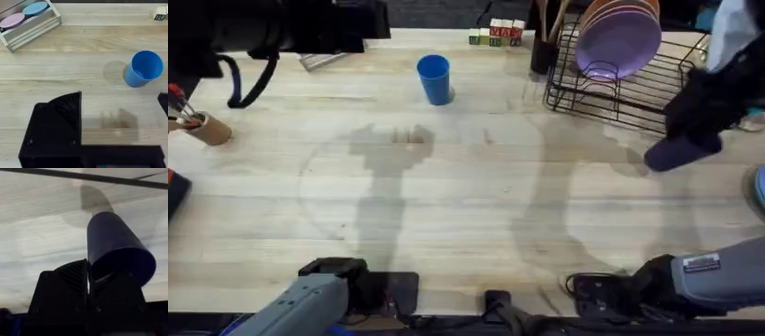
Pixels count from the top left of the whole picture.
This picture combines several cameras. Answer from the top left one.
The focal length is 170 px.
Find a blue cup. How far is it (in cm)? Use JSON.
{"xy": [145, 68], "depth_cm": 47.1}
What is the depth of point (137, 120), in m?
0.463
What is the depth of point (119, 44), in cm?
53.0
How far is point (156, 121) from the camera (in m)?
0.461
